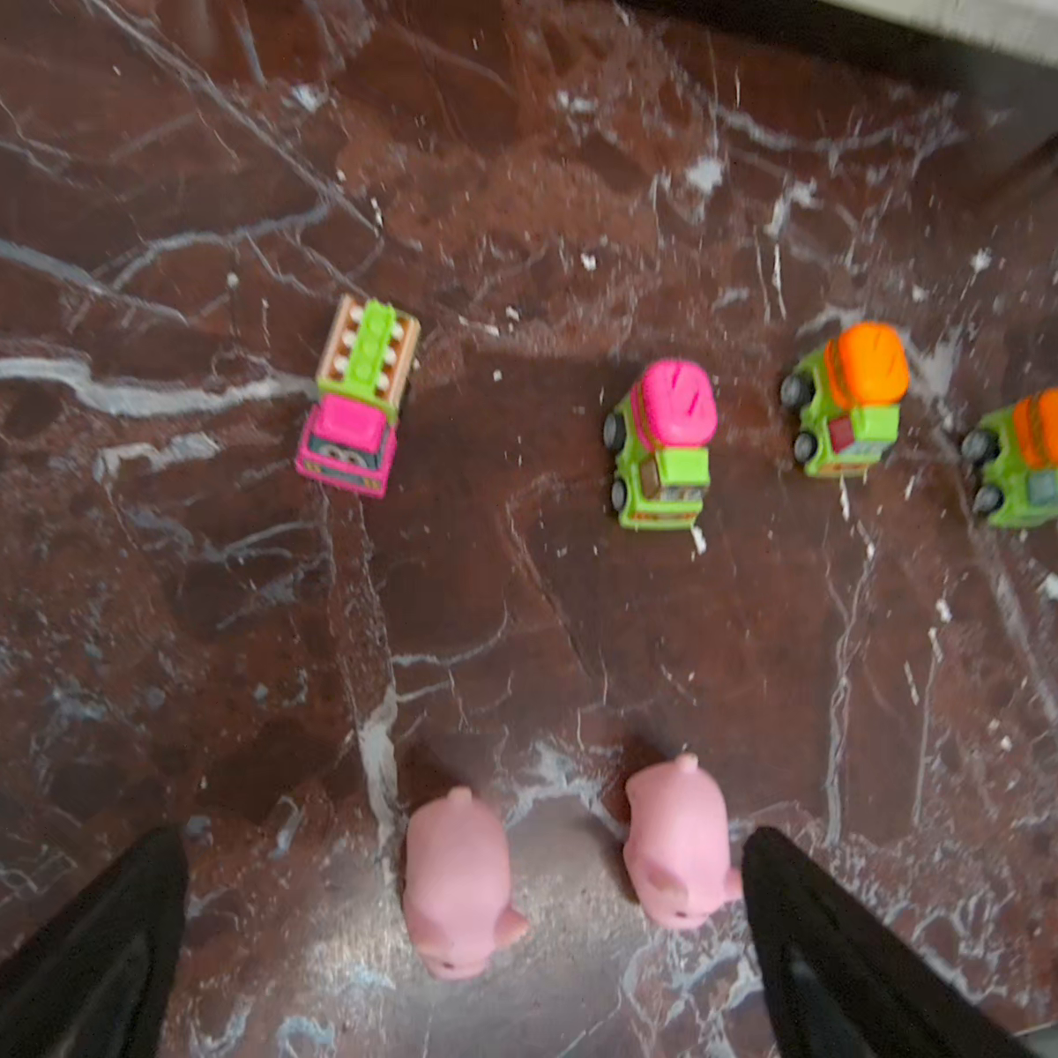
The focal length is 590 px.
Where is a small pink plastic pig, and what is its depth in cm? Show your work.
Pixel: (458, 887)
Edges: (403, 899), (509, 870)
Size in pixels = √((509 - 403)² + (899 - 870)²) = 110 px
Physical size ≈ 3.1 cm
Depth = focal length · physical size / size in pixels = 590 · 3.1 / 110 = 16.6 cm
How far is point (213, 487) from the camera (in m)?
0.192
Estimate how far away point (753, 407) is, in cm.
25.0
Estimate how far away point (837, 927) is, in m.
0.071
